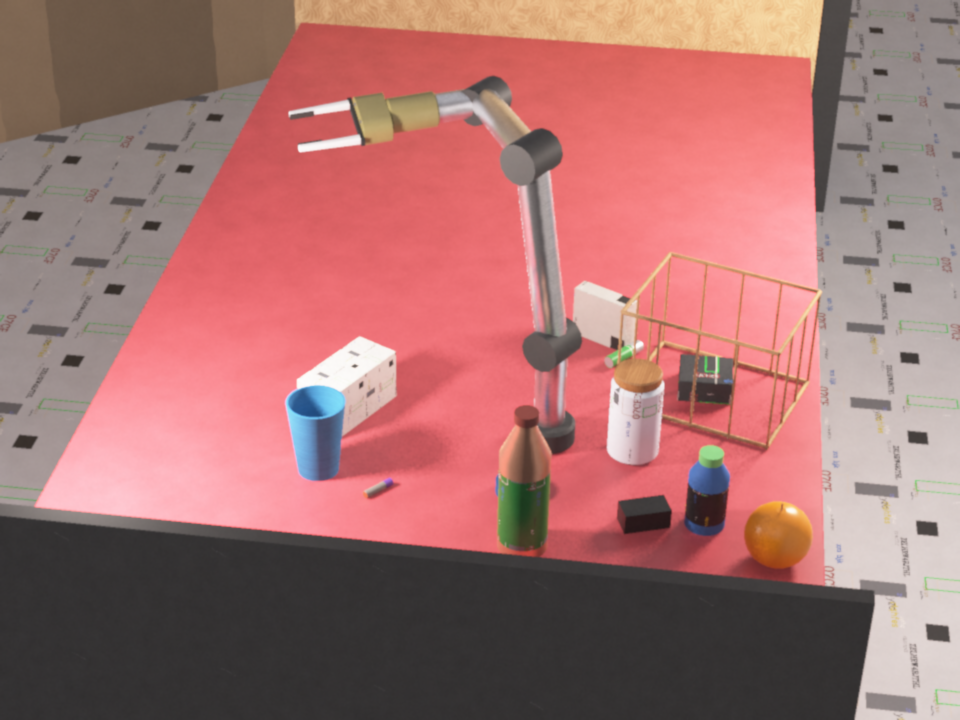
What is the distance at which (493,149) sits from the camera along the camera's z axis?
3203mm

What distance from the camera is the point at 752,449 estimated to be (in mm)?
2479

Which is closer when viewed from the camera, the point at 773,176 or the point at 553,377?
the point at 553,377

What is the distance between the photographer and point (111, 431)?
2.49 m

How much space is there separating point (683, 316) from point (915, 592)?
82.5 cm

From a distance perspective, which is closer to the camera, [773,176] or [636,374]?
[636,374]

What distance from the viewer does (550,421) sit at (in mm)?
2446

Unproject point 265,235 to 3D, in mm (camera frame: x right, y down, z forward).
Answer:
(-344, -199, 2942)

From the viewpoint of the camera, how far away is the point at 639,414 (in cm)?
239.2

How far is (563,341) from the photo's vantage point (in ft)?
7.80

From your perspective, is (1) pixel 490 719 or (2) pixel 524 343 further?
(2) pixel 524 343

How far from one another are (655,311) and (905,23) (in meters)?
2.90

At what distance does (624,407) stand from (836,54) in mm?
2024

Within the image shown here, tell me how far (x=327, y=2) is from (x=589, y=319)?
122.8 centimetres

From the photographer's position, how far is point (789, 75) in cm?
347.4

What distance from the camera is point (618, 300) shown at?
264.4 centimetres

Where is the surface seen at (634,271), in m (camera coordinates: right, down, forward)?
(0.241, -0.138, 2.865)
